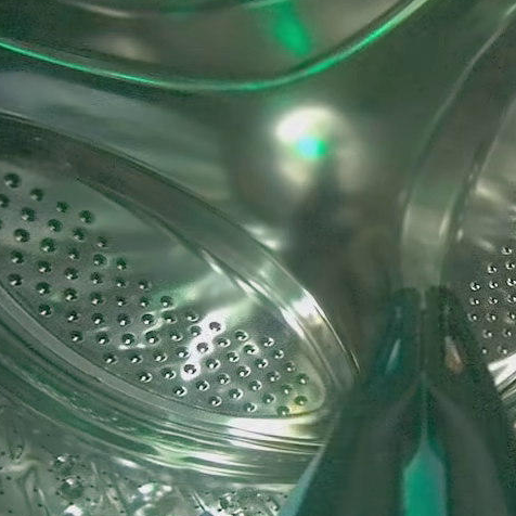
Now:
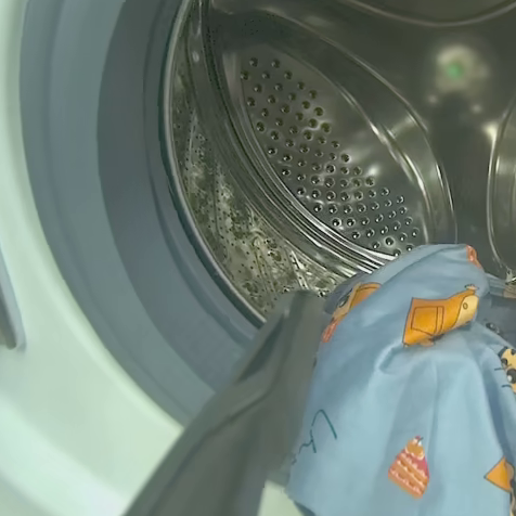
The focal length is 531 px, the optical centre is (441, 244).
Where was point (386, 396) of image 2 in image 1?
out of view
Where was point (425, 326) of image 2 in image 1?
out of view
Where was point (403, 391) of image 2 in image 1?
out of view
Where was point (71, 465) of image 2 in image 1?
out of view
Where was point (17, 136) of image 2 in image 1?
out of view
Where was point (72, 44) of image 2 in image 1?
out of view
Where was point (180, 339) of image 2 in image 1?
out of view
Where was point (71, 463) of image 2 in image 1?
out of view
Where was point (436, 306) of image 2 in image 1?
out of view
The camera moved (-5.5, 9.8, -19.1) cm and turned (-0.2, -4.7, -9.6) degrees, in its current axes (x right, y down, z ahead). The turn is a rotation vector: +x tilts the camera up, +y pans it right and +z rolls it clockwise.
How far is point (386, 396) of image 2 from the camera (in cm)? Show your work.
Same point in image 1: out of view, so can't triangulate
Depth by eye: about 22.7 cm
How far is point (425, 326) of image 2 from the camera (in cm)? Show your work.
Same point in image 1: out of view, so can't triangulate
Depth by eye: about 25.0 cm
